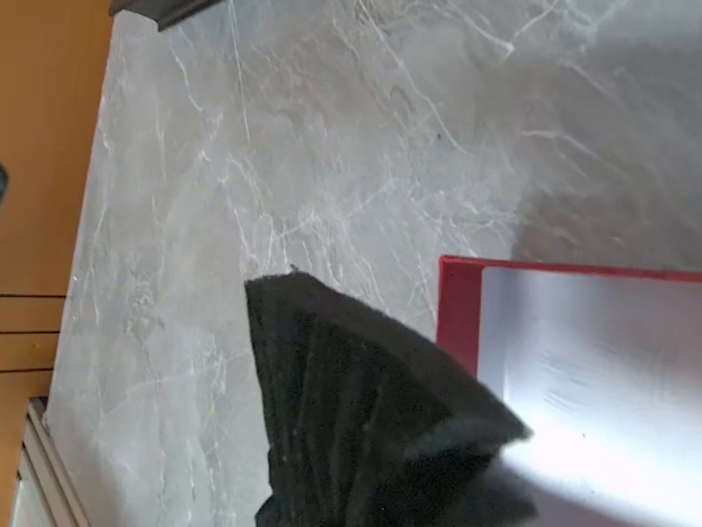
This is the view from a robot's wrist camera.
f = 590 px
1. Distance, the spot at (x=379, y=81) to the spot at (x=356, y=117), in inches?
0.7 in
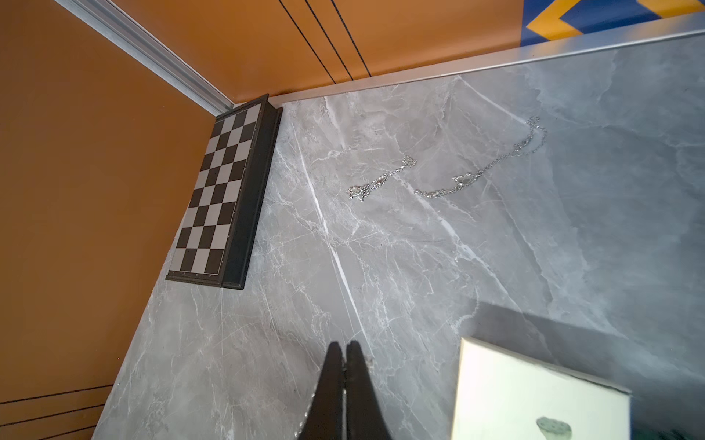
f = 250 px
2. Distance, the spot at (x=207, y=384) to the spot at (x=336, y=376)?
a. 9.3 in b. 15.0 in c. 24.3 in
b
